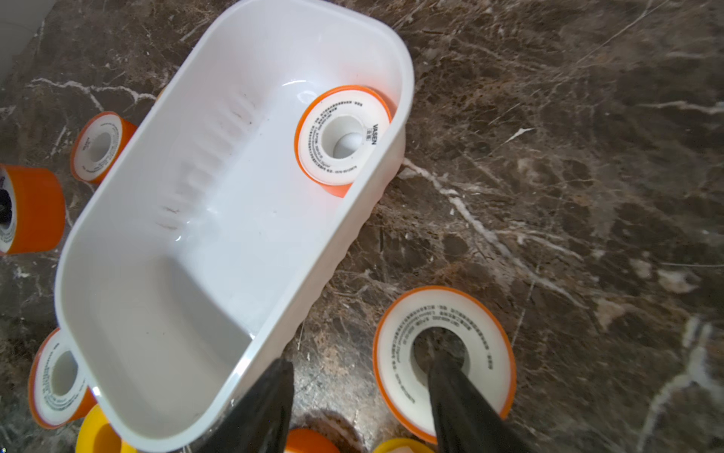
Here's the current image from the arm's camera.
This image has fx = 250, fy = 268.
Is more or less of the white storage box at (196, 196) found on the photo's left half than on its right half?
More.
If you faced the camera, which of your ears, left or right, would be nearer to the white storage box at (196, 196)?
Right.
